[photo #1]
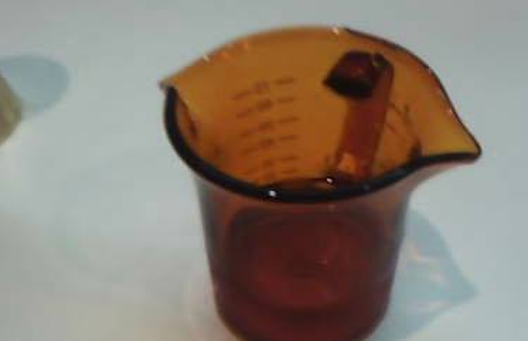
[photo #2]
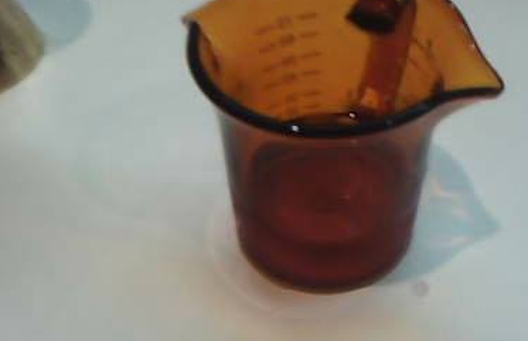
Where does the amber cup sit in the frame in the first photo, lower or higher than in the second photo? lower
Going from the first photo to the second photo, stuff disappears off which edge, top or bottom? top
